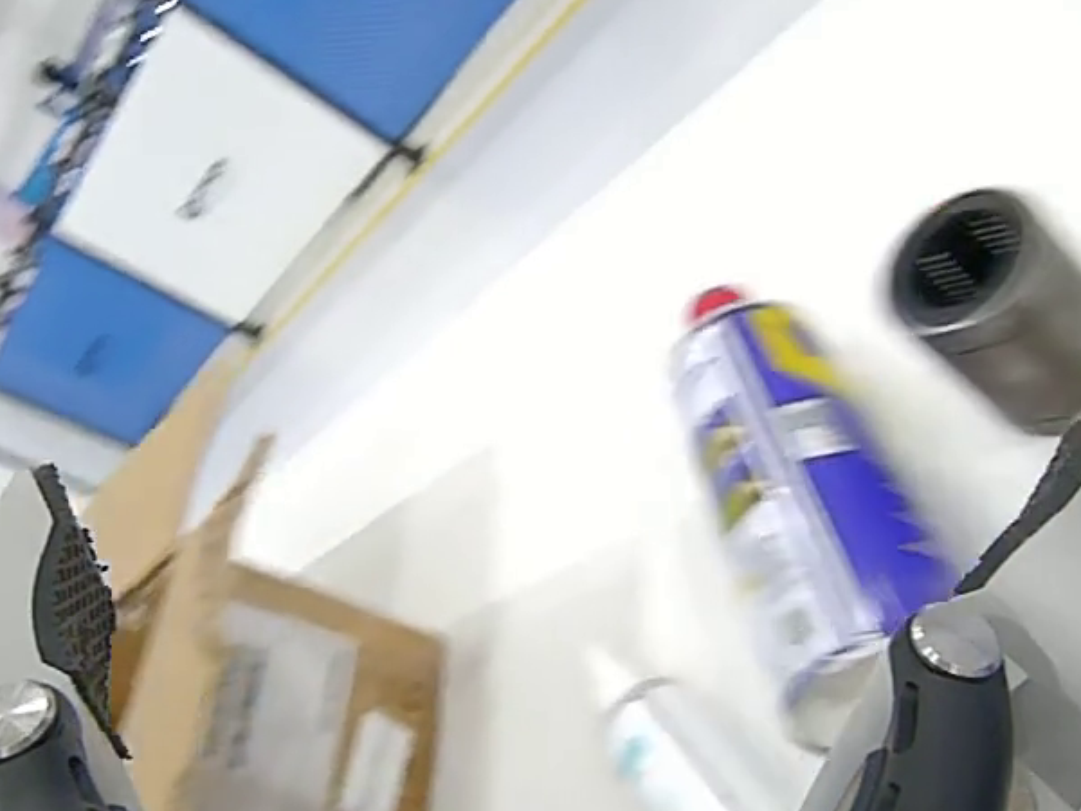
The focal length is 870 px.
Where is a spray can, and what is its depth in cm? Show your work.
Position in the image: (790, 491)
Opposite edges: (721, 534), (891, 470)
Size in pixels = sqrt((891 - 721)^2 + (534 - 470)^2) = 182 px
True size: about 6.0 cm
Depth = focal length * true size / size in pixels = 870 * 6.0 / 182 = 28.7 cm
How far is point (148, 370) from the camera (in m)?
4.472
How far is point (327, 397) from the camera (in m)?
3.218
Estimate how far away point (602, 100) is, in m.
2.489
